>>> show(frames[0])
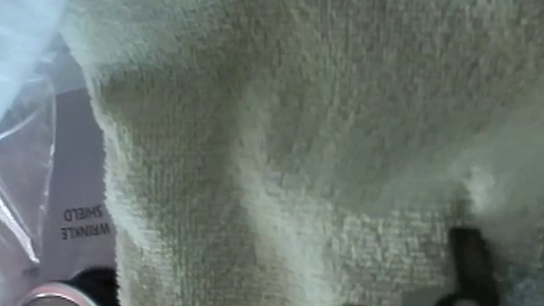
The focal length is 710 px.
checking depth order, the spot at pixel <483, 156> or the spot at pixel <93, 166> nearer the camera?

the spot at pixel <483, 156>

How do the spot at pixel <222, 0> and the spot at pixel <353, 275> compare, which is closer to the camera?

the spot at pixel <353, 275>

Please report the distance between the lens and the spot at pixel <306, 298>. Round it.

20 centimetres

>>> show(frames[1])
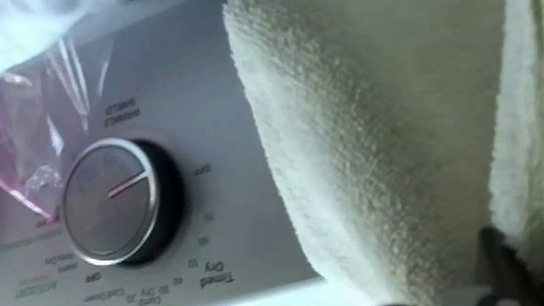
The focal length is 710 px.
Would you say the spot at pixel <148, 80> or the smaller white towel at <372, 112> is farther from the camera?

the spot at pixel <148, 80>

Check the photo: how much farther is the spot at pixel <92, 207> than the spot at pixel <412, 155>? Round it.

21 centimetres

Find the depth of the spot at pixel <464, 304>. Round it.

13 centimetres

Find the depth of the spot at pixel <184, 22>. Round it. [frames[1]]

38 centimetres

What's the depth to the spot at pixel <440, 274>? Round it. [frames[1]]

17 centimetres

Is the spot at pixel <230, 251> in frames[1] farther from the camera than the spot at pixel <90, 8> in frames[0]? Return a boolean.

true

